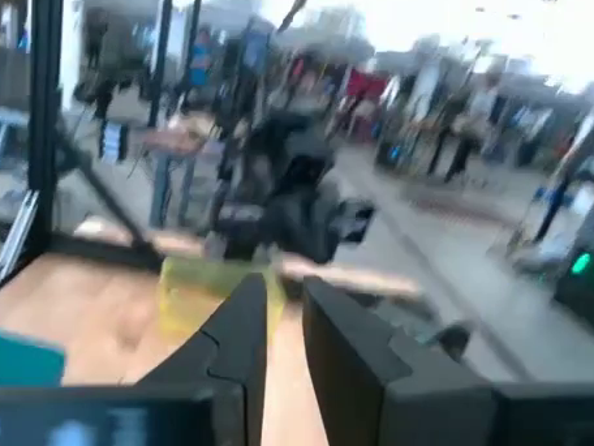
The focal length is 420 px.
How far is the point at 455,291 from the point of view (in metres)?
3.413

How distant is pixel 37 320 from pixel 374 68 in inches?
207.15

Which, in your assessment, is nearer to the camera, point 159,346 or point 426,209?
point 159,346

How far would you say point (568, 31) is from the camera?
4.828 m

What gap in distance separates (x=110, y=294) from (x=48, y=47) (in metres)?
0.397

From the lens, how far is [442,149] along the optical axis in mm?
5440

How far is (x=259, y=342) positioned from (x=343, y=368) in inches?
0.78

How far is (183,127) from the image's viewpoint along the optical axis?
2166 millimetres

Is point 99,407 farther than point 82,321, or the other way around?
point 82,321

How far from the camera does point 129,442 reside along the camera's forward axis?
33 mm

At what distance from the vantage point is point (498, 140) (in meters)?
5.286

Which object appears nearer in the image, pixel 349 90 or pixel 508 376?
pixel 508 376

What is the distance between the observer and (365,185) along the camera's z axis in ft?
17.420

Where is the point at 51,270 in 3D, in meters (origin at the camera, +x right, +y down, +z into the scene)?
(-0.414, 0.080, 0.663)

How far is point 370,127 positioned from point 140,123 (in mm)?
3909

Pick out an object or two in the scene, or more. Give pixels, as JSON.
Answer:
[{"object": "yellow bin", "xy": [193, 291]}]

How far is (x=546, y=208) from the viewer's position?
173.20 inches

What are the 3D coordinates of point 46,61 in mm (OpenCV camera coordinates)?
(-391, -251, 611)
